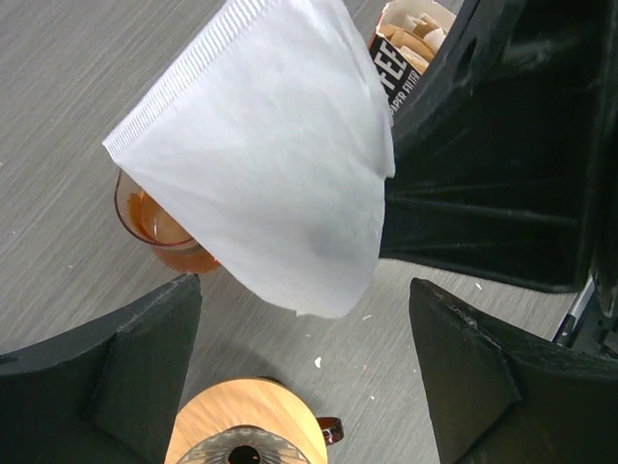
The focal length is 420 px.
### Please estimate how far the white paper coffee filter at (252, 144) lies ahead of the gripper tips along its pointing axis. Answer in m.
0.005

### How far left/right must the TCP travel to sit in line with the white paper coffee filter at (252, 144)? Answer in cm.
left by 1.3

